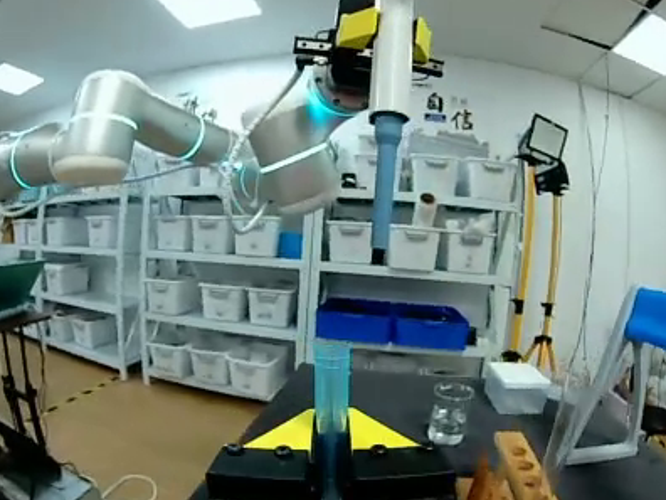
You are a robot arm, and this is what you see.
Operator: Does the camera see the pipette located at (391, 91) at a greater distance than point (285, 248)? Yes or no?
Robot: no
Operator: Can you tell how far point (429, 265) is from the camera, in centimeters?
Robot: approximately 185.1 centimeters
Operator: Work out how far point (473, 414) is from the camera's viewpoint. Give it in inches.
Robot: approximately 22.2 inches
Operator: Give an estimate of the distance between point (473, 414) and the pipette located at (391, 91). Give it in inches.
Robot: approximately 22.9 inches
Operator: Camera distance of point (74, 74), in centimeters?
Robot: approximately 250.8 centimeters
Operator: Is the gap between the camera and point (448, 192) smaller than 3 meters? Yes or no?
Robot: yes
